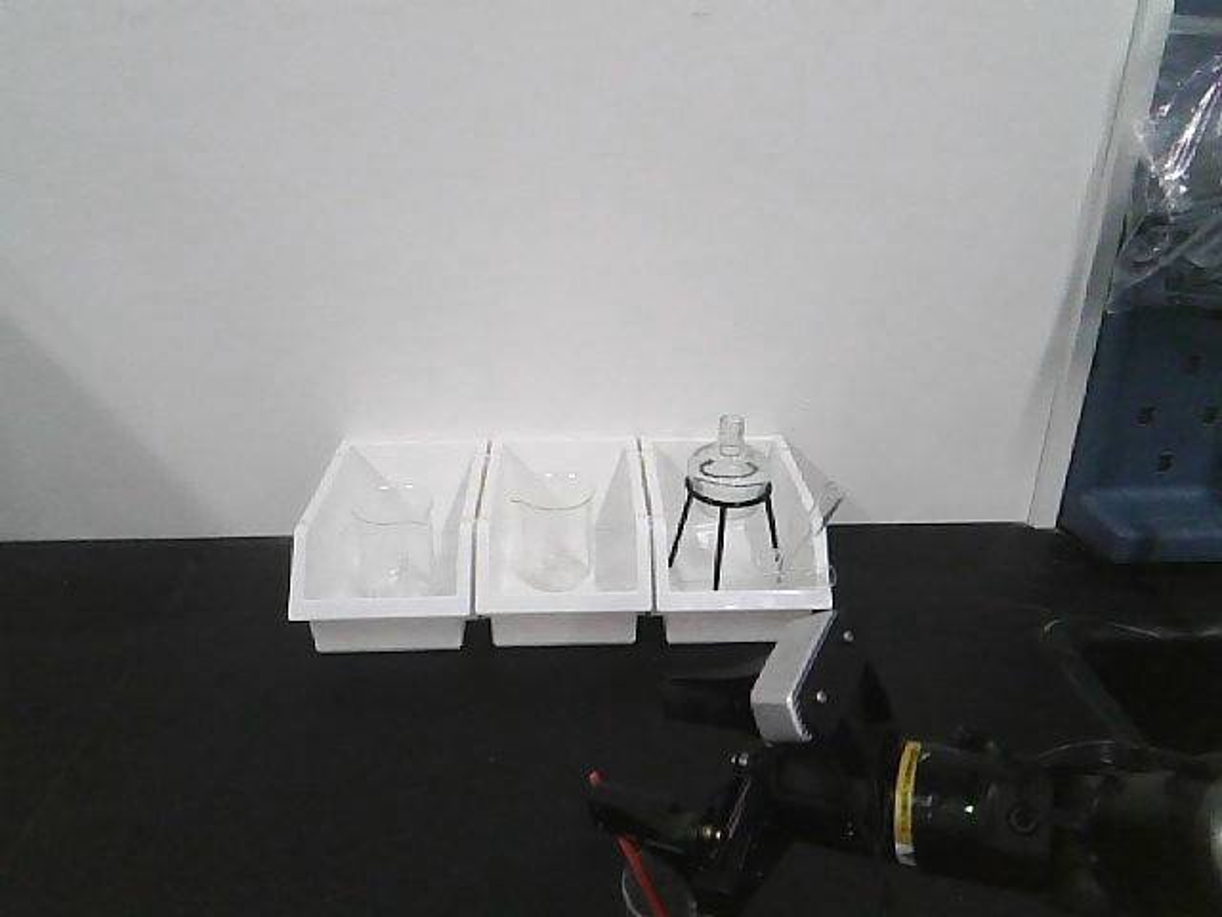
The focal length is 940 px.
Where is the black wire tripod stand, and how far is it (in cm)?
(720, 524), 101.8 cm
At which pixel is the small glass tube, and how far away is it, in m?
(818, 526), 0.837 m
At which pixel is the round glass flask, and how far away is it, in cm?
(732, 469), 89.4 cm
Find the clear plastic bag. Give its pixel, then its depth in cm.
(1171, 256), 85.1 cm
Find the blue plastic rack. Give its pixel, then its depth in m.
(1142, 486), 1.020 m
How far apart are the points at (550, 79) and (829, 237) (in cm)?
30.6
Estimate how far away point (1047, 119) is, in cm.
89.1
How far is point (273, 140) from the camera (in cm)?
87.4
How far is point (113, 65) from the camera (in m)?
0.835
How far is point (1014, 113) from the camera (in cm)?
88.7
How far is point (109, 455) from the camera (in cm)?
99.0
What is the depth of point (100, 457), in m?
0.989
